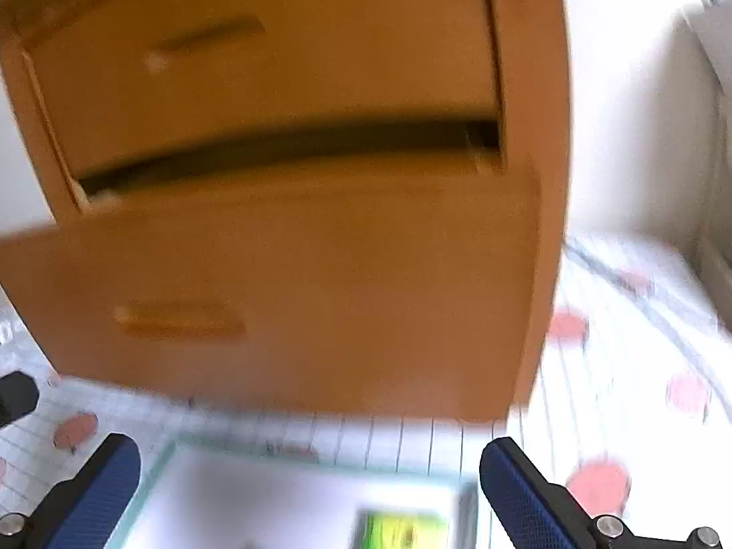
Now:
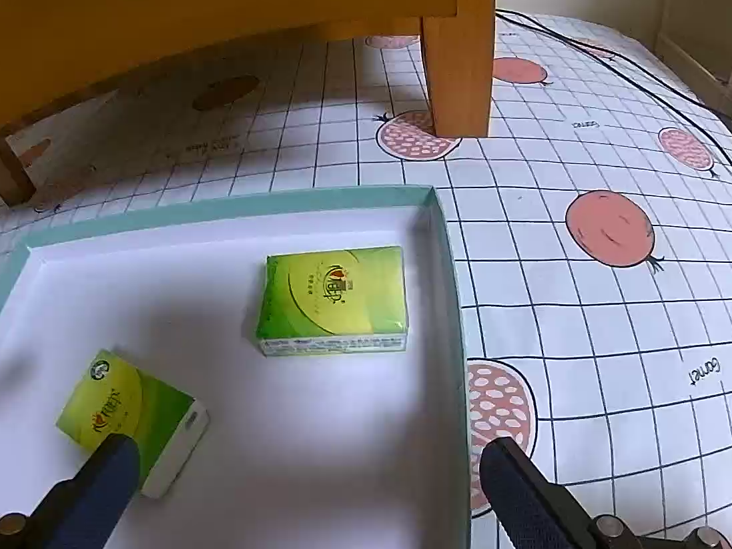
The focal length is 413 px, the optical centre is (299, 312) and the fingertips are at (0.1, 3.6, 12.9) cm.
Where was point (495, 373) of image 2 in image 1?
out of view
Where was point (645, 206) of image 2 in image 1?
[631, 467]
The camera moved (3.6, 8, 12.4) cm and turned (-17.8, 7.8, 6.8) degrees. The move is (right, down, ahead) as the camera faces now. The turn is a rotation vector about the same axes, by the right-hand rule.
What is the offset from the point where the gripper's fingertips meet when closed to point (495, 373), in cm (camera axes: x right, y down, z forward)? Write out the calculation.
Match in image 1: out of view, so can't triangulate
Estimated depth ≈ 16.2 cm
Right of the camera ≈ 8.4 cm
Down from the camera ≈ 2.6 cm
Offset = (right, down, depth) - fingertips = (8.4, 2.6, 16.2) - (0.1, 3.6, 12.9) = (8.3, -1.0, 3.3) cm
Between the fingers? no
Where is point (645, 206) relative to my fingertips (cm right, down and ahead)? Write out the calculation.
Match in image 1: (631, 467)
Lens distortion: too large to triangulate
Estimated depth ≈ 18.4 cm
Right of the camera ≈ 21.8 cm
Down from the camera ≈ -6.7 cm
Offset = (right, down, depth) - fingertips = (21.8, -6.7, 18.4) - (0.1, 3.6, 12.9) = (21.7, -10.3, 5.5) cm
Between the fingers? no
